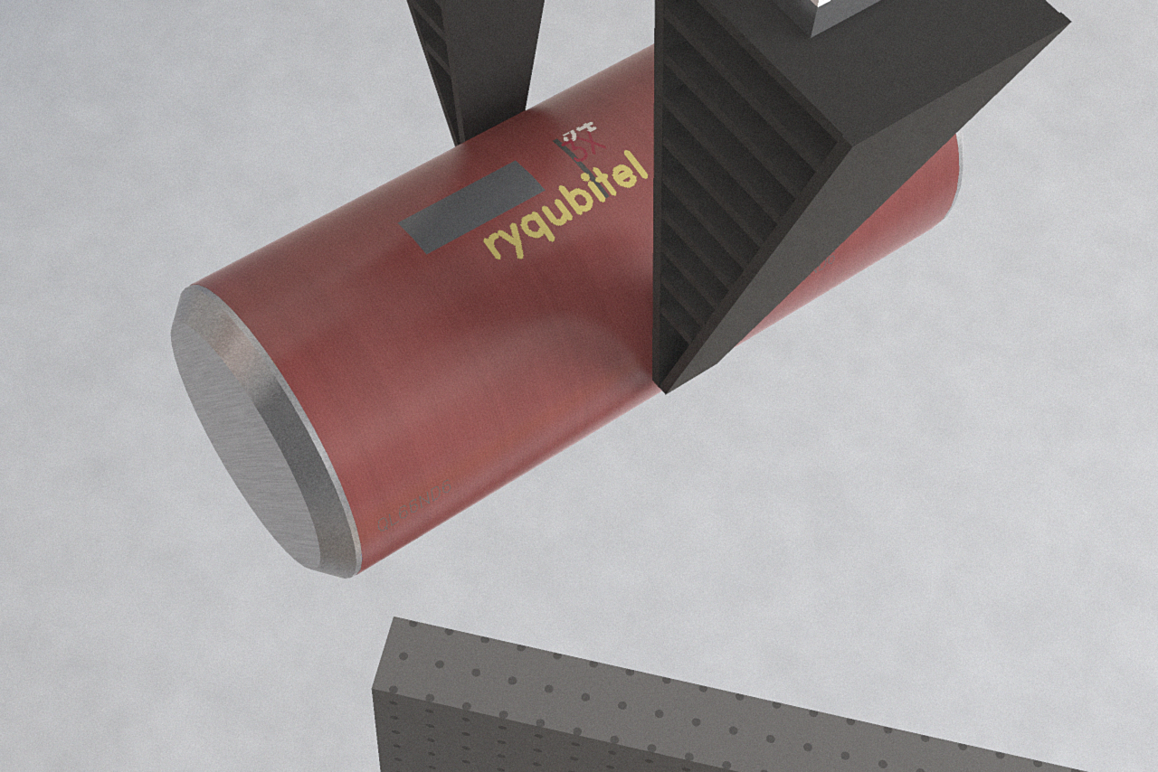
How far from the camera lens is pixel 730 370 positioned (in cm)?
190.6

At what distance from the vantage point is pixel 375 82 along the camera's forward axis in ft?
6.849

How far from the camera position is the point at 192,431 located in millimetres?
1840

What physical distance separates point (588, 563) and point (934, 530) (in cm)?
33.0

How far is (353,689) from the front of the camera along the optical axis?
1.704 metres

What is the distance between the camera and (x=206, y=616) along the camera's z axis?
5.694 feet

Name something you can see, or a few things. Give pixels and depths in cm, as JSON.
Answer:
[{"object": "can", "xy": [460, 323], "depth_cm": 29.3}]

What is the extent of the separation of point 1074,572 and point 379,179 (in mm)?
805

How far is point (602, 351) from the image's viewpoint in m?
0.305

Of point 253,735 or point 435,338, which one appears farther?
point 253,735

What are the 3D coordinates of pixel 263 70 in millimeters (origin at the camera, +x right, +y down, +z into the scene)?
(-341, -341, 2089)

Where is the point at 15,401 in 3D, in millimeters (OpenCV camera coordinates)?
(-540, 15, 1849)

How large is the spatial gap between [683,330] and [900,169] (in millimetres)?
55

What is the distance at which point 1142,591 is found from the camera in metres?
1.793

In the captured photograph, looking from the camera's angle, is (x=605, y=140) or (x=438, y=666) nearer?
(x=605, y=140)

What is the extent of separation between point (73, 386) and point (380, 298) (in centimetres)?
163.5

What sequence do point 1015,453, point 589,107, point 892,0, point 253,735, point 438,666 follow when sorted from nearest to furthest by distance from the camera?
point 892,0 < point 589,107 < point 438,666 < point 253,735 < point 1015,453

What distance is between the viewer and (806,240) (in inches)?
9.99
